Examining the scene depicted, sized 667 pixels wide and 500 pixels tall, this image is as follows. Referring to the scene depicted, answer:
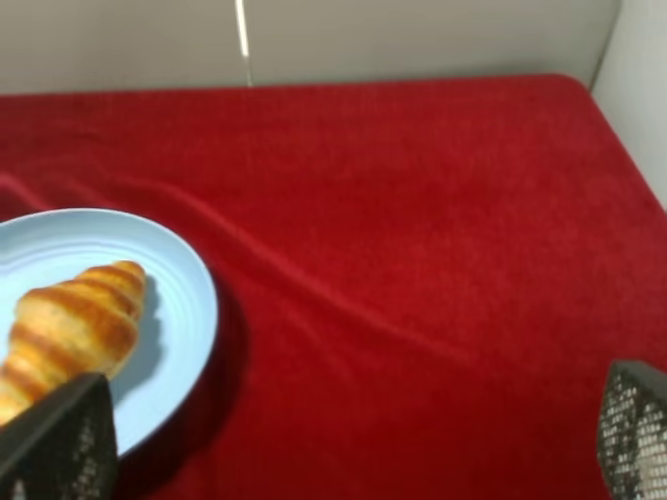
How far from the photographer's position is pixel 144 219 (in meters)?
0.489

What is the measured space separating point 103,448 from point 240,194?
46.0 cm

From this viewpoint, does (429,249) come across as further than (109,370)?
Yes

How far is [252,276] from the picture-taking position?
49.2cm

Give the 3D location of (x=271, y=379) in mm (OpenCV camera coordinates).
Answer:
(-44, 87, 431)

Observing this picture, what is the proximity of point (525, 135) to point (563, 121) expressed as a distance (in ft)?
0.159

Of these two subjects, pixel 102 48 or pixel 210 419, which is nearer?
pixel 210 419

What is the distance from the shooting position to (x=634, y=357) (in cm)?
45.0

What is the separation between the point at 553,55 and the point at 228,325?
0.501 meters

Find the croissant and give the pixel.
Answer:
[73,324]

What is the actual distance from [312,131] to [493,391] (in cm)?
30.9

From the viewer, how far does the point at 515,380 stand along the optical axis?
435mm

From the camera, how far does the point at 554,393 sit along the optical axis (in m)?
0.430

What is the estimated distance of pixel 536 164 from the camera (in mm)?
590

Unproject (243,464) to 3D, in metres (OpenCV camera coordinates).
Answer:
(-0.057, 0.131, 0.392)

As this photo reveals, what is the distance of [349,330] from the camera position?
0.459m

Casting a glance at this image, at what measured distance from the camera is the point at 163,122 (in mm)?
618

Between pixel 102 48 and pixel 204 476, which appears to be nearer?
pixel 204 476
